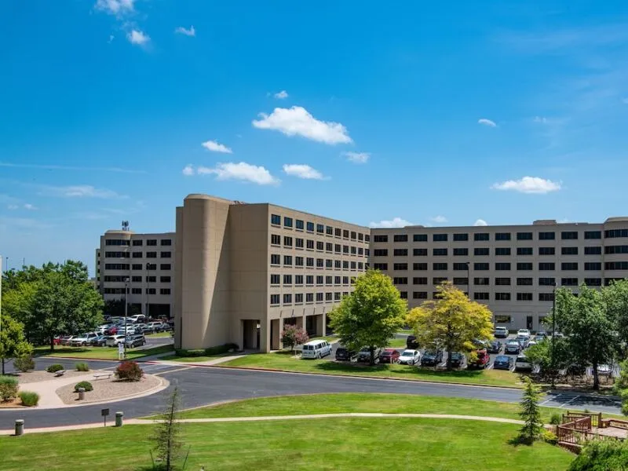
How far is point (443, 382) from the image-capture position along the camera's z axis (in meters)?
46.7

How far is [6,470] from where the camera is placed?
878 inches

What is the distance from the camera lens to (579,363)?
155ft

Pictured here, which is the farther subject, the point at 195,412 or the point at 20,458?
the point at 195,412

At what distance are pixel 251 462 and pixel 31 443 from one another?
11022mm

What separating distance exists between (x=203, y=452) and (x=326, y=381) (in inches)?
894

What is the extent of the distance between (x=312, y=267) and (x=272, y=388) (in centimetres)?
3625

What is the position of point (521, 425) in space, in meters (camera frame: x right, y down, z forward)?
(11.52, 10.56, 30.72)

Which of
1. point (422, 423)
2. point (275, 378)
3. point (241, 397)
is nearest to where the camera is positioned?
point (422, 423)

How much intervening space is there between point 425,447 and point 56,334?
52.0m

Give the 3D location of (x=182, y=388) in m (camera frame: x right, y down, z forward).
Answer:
(-10.11, 11.74, 42.56)

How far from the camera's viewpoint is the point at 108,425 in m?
30.7

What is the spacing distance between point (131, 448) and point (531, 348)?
128 ft

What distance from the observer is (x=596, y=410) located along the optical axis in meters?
36.8

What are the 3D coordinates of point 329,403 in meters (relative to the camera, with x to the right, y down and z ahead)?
(1.02, 11.21, 37.03)

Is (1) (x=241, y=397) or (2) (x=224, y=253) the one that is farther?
(2) (x=224, y=253)

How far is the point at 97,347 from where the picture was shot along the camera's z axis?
7031 cm

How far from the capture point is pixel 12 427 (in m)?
30.4

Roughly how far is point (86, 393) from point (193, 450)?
1750 centimetres

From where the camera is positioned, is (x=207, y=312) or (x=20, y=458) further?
(x=207, y=312)

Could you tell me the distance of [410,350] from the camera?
59.9 metres

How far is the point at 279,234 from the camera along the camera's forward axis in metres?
68.2

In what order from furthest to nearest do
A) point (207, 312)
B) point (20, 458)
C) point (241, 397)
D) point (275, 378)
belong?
point (207, 312) → point (275, 378) → point (241, 397) → point (20, 458)
